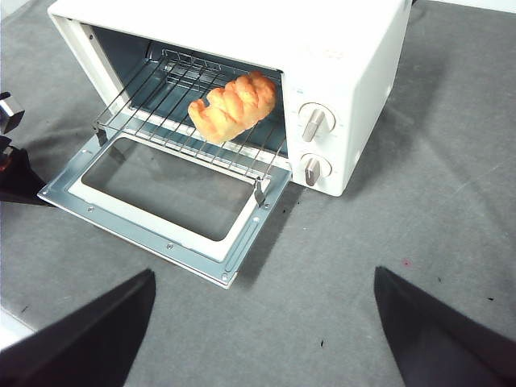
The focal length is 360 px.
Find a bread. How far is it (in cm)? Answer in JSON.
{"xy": [246, 101], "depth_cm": 42.3}
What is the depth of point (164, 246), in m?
0.414
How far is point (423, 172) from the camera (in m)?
0.480
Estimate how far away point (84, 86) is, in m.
0.649
